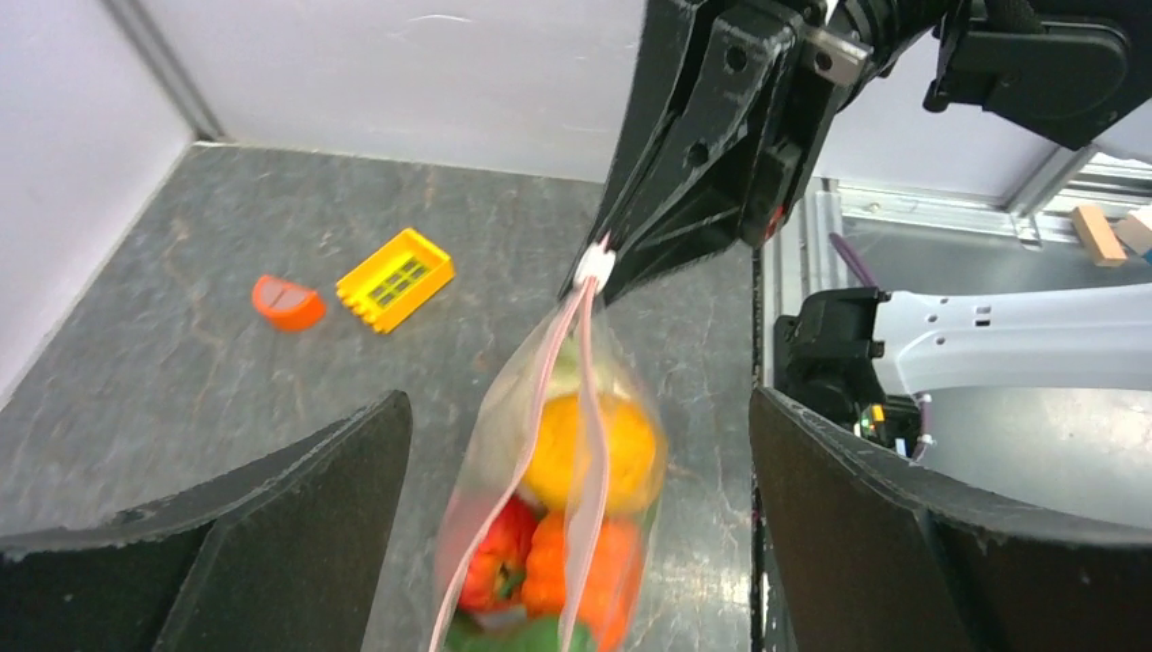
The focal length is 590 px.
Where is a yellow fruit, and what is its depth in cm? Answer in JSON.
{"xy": [637, 451], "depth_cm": 29.0}
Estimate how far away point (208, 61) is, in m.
0.69
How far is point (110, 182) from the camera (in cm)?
65.8
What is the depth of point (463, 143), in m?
0.73
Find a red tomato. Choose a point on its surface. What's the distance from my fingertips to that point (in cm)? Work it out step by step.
Where the fingertips would meet: at (577, 401), depth ≈ 14.9 cm
Red tomato: at (489, 594), depth ≈ 31.3 cm
Ahead = object depth - fingertip depth = 31.3 - 14.9 = 16.4 cm
Right of the fingertips ≈ -4.9 cm
Down from the fingertips ≈ 12.4 cm
Straight-line distance = sqrt(ahead^2 + right^2 + down^2) = sqrt(16.4^2 + (-4.9)^2 + 12.4^2) = 21.1 cm
